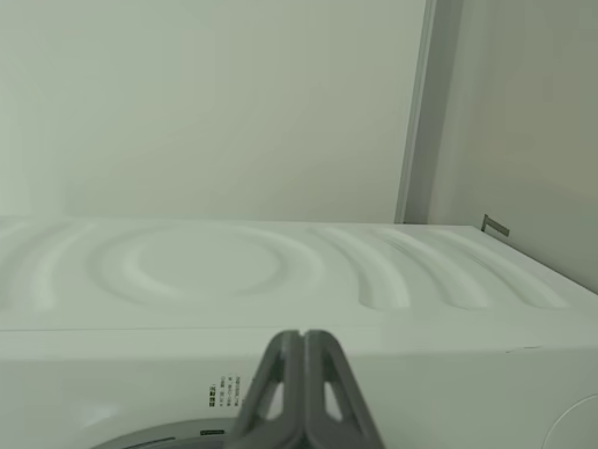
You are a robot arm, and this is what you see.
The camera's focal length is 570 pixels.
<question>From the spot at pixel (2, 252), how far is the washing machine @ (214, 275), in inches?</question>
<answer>10.0 in</answer>
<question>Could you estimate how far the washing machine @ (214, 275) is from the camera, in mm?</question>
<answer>620 mm</answer>
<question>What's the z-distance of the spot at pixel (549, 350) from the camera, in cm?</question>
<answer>48.3 cm</answer>
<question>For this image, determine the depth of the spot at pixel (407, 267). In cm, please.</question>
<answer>64.7 cm</answer>
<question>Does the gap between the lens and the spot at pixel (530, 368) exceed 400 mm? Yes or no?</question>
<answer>yes</answer>
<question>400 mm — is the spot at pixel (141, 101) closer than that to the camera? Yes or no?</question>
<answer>no</answer>
